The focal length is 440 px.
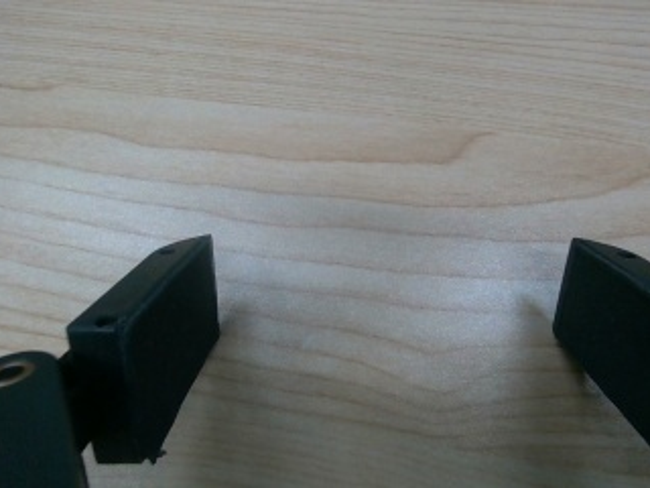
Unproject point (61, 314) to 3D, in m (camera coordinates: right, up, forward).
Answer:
(-0.082, -0.022, 0.140)

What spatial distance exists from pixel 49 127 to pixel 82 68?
0.095ft

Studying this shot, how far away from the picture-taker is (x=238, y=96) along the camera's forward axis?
168 millimetres

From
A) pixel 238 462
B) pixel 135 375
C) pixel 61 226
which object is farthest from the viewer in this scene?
pixel 61 226

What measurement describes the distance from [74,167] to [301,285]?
0.310 ft

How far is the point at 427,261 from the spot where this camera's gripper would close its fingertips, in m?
0.03

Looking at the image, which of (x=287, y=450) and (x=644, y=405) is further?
(x=287, y=450)

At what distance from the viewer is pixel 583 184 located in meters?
0.14

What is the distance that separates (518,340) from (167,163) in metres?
0.13

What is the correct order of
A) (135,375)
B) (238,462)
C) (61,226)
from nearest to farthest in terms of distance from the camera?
(135,375) → (238,462) → (61,226)

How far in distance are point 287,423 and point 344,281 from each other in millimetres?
44

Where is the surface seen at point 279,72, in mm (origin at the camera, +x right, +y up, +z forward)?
(-17, 67, 171)

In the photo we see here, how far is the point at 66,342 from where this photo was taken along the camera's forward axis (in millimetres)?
137

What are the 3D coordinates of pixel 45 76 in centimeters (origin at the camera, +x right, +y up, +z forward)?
(-11.1, 6.7, 17.9)

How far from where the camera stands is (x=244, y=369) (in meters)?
0.13

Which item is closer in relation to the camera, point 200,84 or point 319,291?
point 319,291

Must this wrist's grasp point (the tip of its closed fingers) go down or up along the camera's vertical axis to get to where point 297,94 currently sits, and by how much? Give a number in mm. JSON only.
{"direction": "up", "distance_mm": 63}

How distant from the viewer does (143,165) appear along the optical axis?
0.523 ft

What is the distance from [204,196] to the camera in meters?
0.15

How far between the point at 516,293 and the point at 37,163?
171 mm

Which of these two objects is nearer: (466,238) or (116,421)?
(116,421)

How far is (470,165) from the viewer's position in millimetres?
151

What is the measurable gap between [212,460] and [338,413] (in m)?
0.04

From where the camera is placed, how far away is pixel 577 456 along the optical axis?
4.52 inches

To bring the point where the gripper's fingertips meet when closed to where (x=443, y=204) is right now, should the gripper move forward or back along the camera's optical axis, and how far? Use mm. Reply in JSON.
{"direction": "forward", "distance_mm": 34}

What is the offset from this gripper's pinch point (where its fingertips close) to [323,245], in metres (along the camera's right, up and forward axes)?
(-0.014, 0.006, 0.032)

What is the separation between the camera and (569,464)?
11.4 centimetres
